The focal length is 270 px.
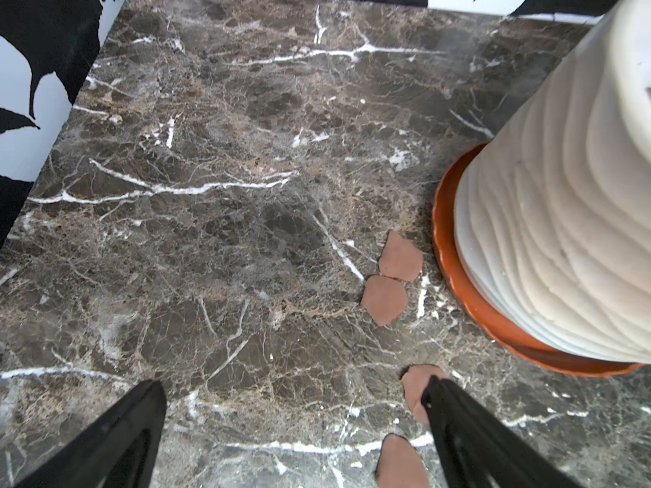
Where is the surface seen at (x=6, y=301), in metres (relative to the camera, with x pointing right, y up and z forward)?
(-0.303, -0.051, 0.228)

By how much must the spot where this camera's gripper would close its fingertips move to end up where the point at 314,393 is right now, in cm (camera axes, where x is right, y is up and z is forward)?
(0.0, -7.2, 14.2)

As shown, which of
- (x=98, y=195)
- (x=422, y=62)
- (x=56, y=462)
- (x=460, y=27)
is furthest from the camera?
(x=460, y=27)

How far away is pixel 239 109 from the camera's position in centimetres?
32.0

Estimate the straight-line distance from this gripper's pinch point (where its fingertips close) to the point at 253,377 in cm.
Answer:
16.1

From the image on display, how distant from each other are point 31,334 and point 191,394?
0.159 m

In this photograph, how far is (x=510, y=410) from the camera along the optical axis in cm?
25.3

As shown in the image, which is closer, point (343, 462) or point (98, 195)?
point (343, 462)

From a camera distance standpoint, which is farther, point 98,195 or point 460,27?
point 460,27

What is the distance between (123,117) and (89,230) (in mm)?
137

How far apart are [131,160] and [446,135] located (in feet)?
1.197

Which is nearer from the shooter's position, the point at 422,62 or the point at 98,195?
the point at 98,195

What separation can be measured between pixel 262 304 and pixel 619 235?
23.4cm

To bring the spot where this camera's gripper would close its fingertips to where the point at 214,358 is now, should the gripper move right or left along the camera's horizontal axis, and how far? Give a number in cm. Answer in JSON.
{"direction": "left", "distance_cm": 8.8}

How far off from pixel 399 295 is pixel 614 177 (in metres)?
0.161

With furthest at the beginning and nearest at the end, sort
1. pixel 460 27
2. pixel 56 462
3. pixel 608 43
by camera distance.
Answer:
pixel 460 27
pixel 608 43
pixel 56 462

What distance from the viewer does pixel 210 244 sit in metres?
0.266

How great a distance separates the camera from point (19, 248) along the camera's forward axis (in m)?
0.243

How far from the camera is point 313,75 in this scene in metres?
0.346

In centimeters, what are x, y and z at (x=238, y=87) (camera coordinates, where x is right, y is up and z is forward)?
(-11.1, 18.5, 33.0)

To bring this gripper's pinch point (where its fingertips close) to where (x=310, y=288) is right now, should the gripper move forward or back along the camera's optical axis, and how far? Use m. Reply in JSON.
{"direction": "forward", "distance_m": 0.169}

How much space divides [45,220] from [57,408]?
0.173m

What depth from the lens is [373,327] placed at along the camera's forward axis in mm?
260

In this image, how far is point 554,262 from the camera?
0.182m

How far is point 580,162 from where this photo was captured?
0.517 ft

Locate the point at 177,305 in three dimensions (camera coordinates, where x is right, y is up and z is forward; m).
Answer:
(-0.140, -0.054, 0.245)

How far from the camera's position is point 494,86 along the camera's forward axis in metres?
0.366
